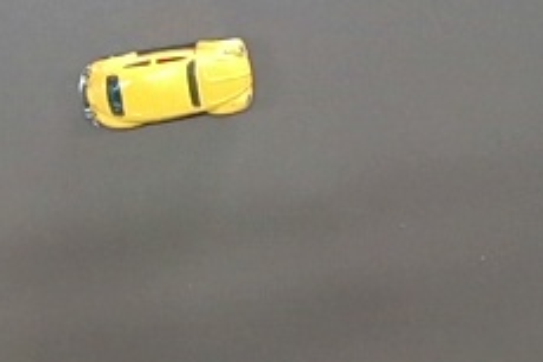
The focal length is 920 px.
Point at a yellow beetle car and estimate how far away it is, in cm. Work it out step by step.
Position in the image: (159, 86)
Edges: (81, 97), (251, 72)
Size in pixels = √((251 - 81)² + (97 - 72)²) = 172 px
True size ≈ 10.9 cm
Distance from the camera = focal length × true size / size in pixels = 920 × 10.9 / 172 = 58.3 cm
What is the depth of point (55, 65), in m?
0.597
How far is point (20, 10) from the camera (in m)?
0.589
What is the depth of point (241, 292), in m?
0.637
